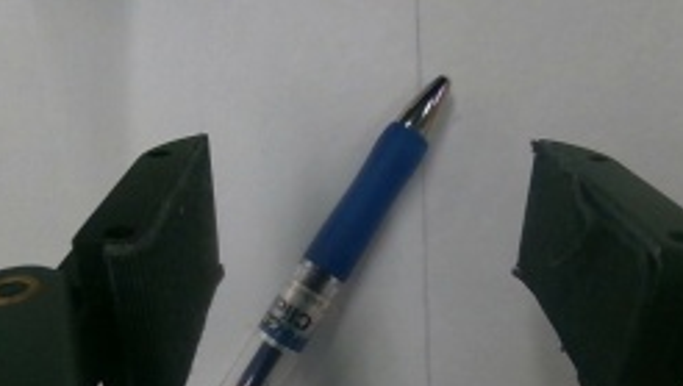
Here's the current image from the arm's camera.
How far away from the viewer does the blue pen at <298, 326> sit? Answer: 136 mm.
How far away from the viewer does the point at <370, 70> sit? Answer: 154 mm.
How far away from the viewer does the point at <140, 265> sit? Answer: 76 mm.
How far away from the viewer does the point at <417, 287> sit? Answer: 143 mm.
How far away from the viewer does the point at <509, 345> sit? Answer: 139 mm.
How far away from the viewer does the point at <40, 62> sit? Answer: 161 mm.
